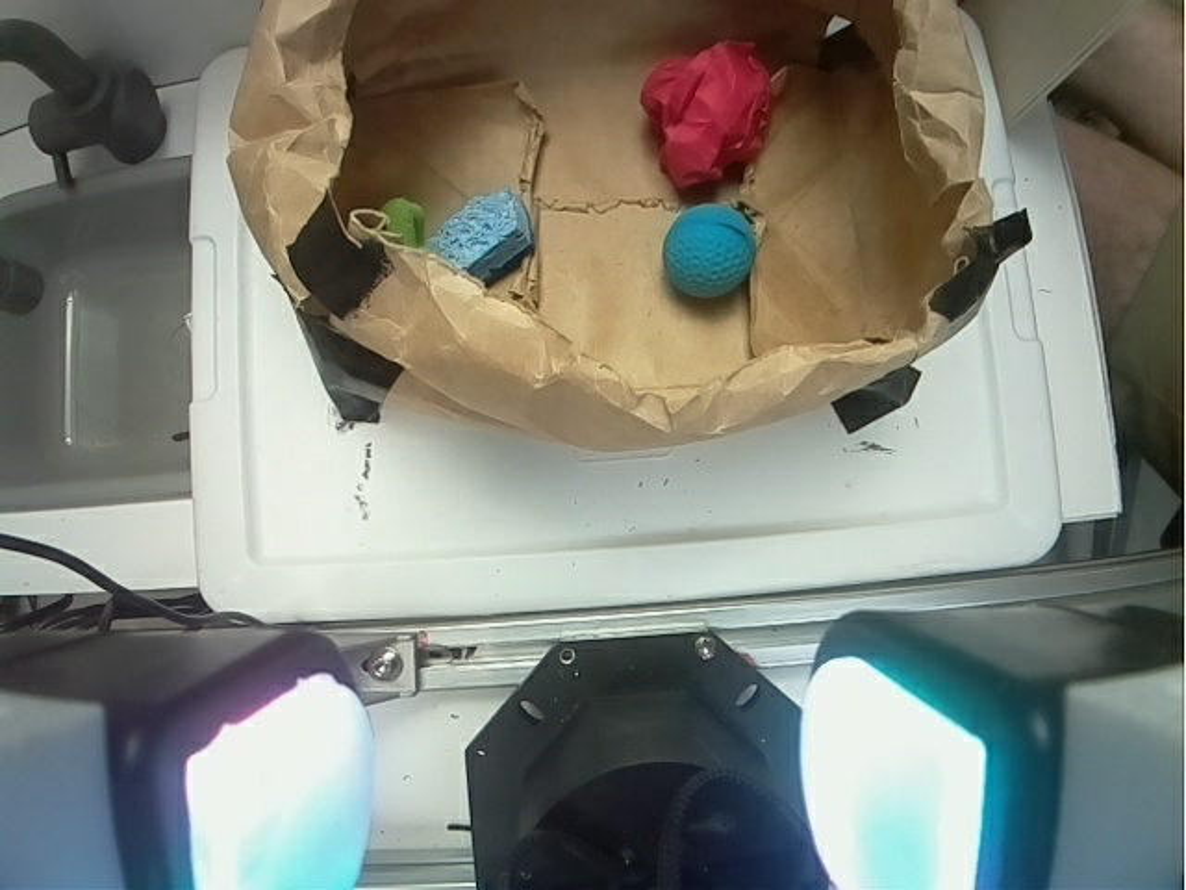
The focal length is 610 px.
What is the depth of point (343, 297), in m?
0.172
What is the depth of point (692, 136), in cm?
25.7
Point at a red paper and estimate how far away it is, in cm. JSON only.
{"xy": [706, 102], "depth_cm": 24.8}
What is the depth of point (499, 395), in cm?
17.4
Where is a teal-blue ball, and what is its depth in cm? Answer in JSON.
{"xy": [710, 249], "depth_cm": 25.1}
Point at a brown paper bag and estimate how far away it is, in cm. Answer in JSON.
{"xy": [438, 102], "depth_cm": 29.3}
